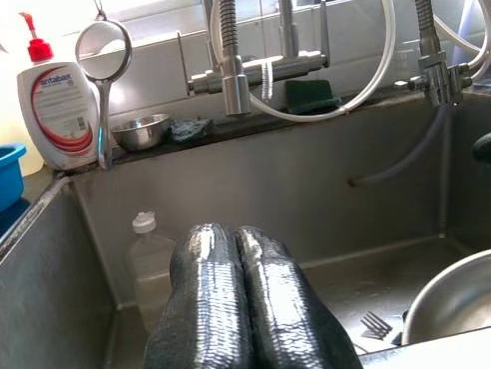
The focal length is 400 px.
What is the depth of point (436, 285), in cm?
31.7
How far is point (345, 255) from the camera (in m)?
0.618
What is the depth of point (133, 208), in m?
0.566
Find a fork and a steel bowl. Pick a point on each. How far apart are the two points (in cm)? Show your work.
Fork: at (376, 325), depth ≈ 48.8 cm
Steel bowl: at (469, 293), depth ≈ 31.3 cm
Difference in the image plane ≈ 7.2 cm
Depth difference = 48.8 - 31.3 = 17.5 cm
Distance = √(difference in the image plane² + depth difference²) = √(7.2² + 17.5²) = 18.9 cm
